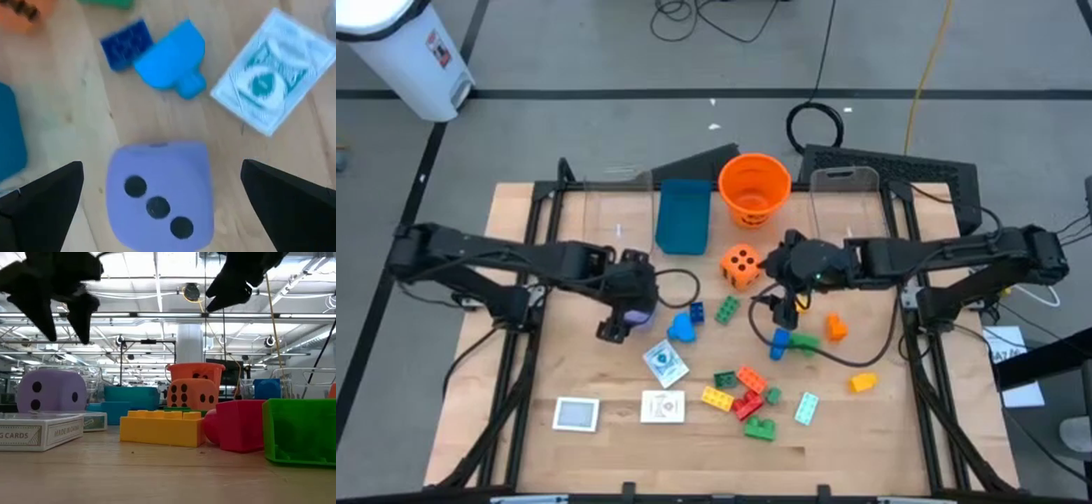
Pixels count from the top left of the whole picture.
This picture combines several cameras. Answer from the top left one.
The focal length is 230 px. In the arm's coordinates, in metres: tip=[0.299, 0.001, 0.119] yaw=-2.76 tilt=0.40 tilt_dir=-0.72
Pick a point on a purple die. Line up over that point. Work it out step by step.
Purple die: pixel (157, 195)
Spot straight below the gripper: (168, 155)
Gap right in the picture ≈ -0.007 m
Gap up in the picture ≈ -0.027 m
Picture right, in the arm's axes = (cos(yaw), sin(yaw)) = (cos(-2.76), sin(-2.76)) = (-0.928, -0.372)
Picture up, in the arm's axes = (-sin(yaw), cos(yaw)) = (0.372, -0.928)
Move = gap right * picture right + gap up * picture up = -0.007 * (-0.928, -0.372) + (-0.027) * (0.372, -0.928) = (-0.004, 0.028) m
Goal = tip + move = (0.299, 0.001) + (-0.004, 0.028) = (0.295, 0.029) m
Distance to move = sqrt((-0.004)^2 + 0.028^2) = 0.028 m
Already lined up (within 0.02 m)? 0.028 >= 0.02, so no
